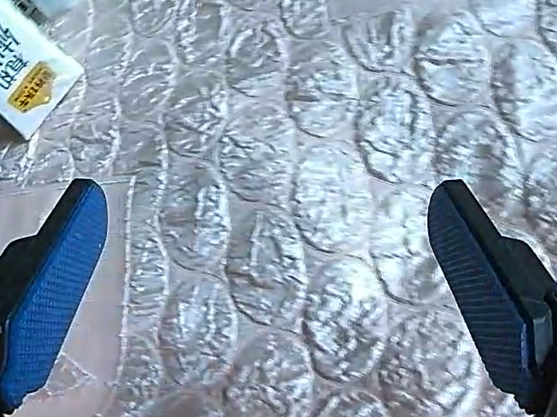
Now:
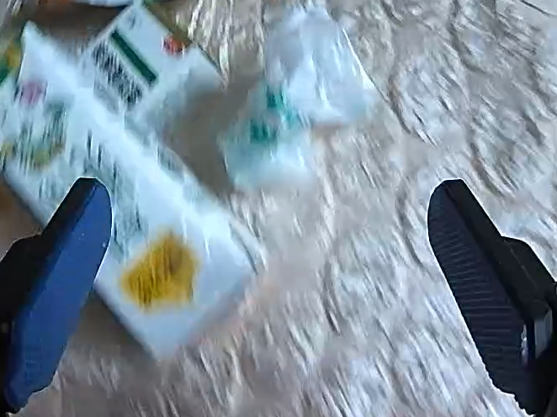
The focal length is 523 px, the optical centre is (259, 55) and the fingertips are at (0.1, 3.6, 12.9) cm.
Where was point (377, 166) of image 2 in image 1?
out of view
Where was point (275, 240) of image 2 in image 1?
[65, 43]
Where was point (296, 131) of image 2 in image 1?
out of view
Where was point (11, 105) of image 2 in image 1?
out of view
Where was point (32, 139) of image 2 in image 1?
out of view
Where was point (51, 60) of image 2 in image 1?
out of view
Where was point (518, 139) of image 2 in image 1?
out of view
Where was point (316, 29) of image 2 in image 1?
out of view
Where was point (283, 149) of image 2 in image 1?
out of view
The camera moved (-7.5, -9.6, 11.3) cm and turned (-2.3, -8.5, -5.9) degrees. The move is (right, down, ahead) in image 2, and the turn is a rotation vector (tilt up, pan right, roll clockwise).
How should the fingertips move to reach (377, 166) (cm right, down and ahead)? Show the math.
Match in image 1: out of view, so can't triangulate
Estimated depth ≈ 18.2 cm
Right of the camera ≈ 4.2 cm
Down from the camera ≈ 4.0 cm
Offset = (right, down, depth) - fingertips = (4.2, 4.0, 18.2) - (0.1, 3.6, 12.9) = (4.1, 0.4, 5.3) cm
Between the fingers? no
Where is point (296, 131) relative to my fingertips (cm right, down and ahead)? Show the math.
Match in image 1: out of view, so can't triangulate
Estimated depth ≈ 16.4 cm
Right of the camera = (x - centre x) · depth / focal length = (296 - 259) · 16.4 / 523 = 1.2 cm
Down from the camera = (y - centre y) · depth / focal length = (131 - 55) · 16.4 / 523 = 2.4 cm
Offset = (right, down, depth) - fingertips = (1.2, 2.4, 16.4) - (0.1, 3.6, 12.9) = (1.1, -1.2, 3.5) cm
Between the fingers? no
